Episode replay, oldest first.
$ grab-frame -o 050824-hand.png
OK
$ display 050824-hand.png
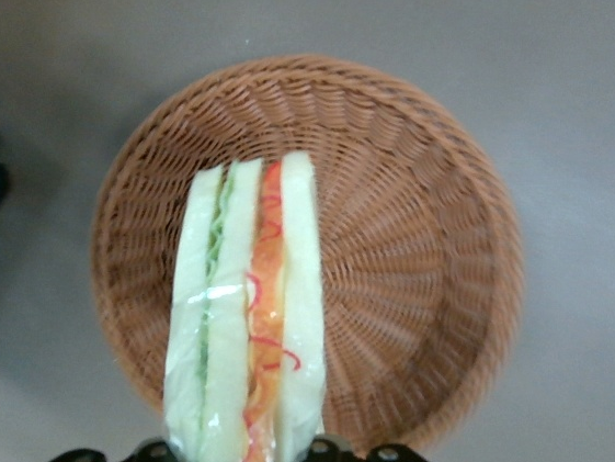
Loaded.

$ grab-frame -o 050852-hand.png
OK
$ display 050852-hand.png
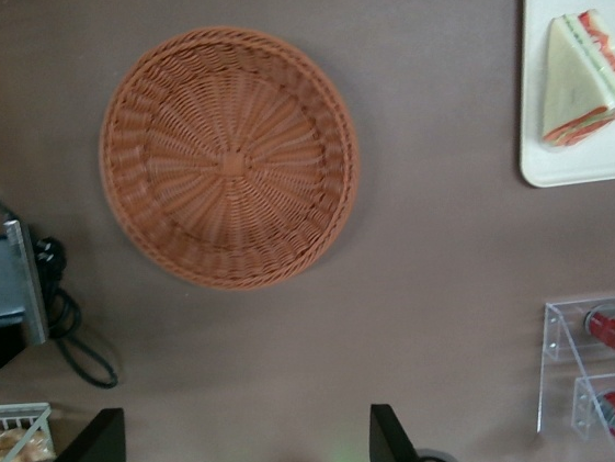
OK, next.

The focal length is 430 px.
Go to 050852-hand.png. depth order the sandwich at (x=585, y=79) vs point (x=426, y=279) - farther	point (x=426, y=279)
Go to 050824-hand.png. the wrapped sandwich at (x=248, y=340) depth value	11.8 cm
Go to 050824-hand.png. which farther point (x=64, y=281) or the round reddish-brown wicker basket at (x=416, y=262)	point (x=64, y=281)
